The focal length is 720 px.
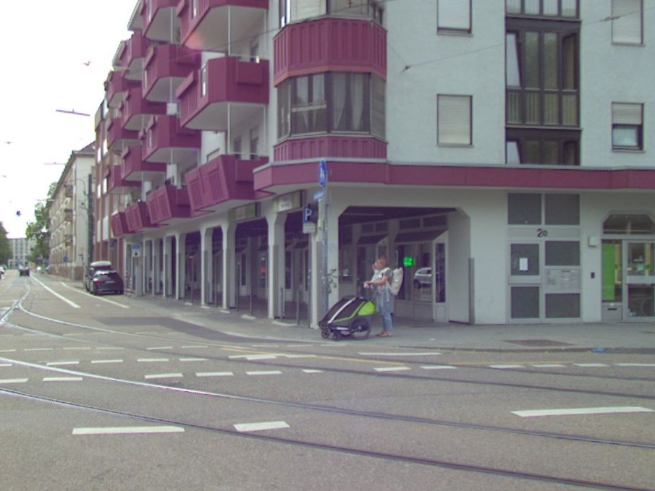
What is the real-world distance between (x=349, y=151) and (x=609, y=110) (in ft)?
24.6

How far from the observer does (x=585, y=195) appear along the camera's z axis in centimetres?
1981

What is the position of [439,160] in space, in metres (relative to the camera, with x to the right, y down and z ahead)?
(2.60, -1.96, 17.63)

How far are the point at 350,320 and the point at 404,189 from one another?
480 cm

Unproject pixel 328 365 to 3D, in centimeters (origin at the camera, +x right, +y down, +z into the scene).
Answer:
(0, 168, 1049)

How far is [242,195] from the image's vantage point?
2069 centimetres

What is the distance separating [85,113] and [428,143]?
20.4m

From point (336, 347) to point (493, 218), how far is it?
7694 mm

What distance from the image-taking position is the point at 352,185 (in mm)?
17991

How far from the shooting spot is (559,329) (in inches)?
674

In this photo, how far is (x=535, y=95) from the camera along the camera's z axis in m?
21.9

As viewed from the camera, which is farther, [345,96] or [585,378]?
[345,96]

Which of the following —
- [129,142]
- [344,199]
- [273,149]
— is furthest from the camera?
[129,142]

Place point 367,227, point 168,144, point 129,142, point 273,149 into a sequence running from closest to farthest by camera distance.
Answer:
1. point 273,149
2. point 367,227
3. point 168,144
4. point 129,142

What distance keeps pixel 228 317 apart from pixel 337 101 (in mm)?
7663

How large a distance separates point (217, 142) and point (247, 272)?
35.5 feet

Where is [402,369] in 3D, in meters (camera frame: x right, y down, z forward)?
(1.01, 1.66, 10.21)

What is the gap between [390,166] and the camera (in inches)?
677

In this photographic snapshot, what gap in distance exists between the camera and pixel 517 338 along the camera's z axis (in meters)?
14.6

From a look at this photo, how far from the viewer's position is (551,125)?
1959 cm

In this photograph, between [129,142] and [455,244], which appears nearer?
[455,244]

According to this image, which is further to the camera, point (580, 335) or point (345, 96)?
point (345, 96)

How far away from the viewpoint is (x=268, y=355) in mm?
11579
